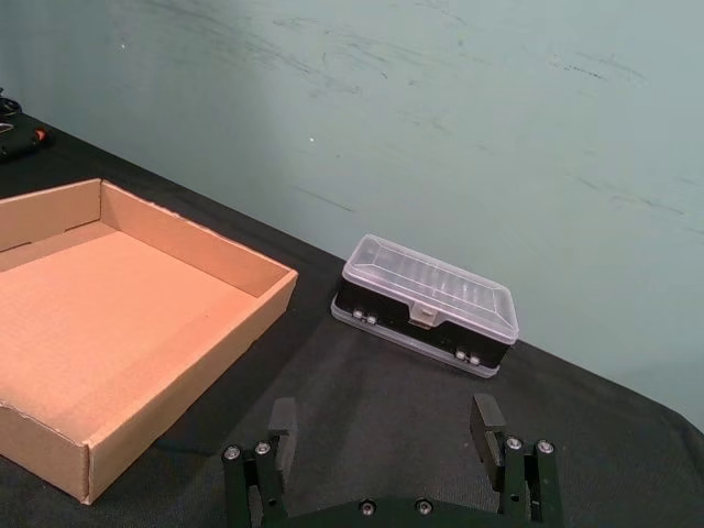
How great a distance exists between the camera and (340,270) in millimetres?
456

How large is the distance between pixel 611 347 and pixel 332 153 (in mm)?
545

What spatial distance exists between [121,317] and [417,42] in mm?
542

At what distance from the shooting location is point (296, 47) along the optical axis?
26.79 inches

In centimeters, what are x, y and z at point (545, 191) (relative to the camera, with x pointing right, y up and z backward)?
(28.3, 10.7, -63.1)

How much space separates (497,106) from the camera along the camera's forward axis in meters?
0.61

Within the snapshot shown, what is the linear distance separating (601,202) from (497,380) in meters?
0.37

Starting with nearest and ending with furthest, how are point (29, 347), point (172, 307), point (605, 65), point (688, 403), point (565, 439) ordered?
point (29, 347) < point (172, 307) < point (565, 439) < point (605, 65) < point (688, 403)

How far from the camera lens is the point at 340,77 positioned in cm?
67.4

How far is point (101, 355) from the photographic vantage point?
26.5 centimetres

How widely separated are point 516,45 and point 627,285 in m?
0.38

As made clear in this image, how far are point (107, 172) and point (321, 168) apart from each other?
346 millimetres

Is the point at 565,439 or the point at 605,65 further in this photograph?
the point at 605,65

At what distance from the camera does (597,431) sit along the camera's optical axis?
0.37m

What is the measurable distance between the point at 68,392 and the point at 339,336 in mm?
194

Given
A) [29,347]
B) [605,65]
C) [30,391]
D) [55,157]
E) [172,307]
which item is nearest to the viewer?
[30,391]

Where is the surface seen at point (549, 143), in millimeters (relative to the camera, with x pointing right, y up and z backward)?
(279, 171, -606)

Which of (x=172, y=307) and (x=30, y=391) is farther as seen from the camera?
(x=172, y=307)

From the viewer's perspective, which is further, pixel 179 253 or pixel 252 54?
pixel 252 54

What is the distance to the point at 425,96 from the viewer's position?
2.102 feet

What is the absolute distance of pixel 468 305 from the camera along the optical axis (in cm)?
37.6

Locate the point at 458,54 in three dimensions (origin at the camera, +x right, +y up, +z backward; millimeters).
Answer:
(150, 296, -605)

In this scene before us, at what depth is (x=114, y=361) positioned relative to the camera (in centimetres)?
26.4
